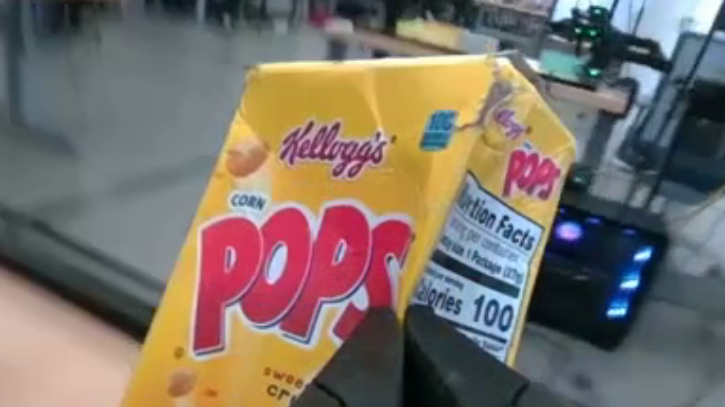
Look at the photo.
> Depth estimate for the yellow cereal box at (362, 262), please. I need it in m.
0.11 m.
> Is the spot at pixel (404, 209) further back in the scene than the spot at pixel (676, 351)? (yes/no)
No.
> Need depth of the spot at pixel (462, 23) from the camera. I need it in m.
3.11 m.
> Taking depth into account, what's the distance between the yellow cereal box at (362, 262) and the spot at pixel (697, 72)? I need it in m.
2.76 m.
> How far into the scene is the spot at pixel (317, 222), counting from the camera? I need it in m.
0.12 m.
